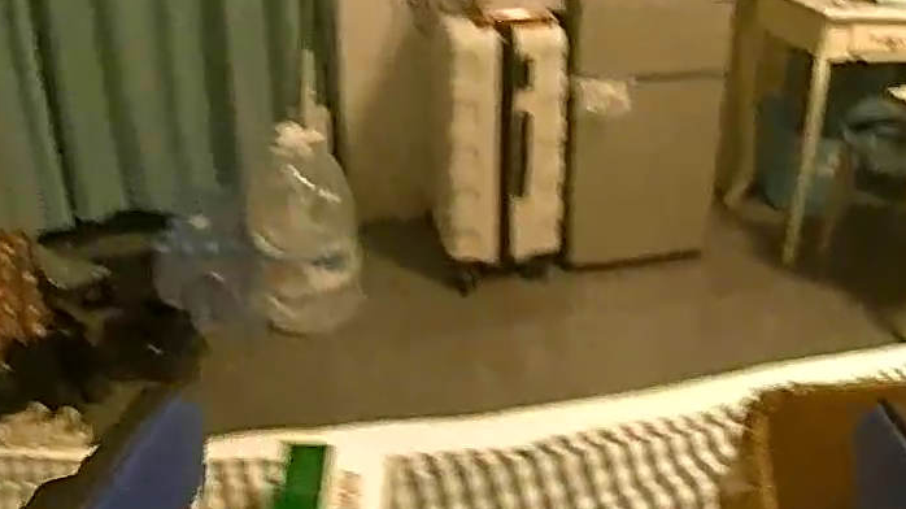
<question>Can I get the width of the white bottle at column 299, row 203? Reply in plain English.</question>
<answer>About 0.7 feet, judging by the image.</answer>
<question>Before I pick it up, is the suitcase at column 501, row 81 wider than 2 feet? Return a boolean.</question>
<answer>false</answer>
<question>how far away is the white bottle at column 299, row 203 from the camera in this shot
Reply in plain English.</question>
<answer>It's 5.3 feet away.</answer>
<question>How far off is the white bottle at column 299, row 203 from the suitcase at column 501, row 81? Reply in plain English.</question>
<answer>1.7 feet or so.</answer>
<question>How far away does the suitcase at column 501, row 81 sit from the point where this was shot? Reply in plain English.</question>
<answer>The depth is 5.7 feet.</answer>
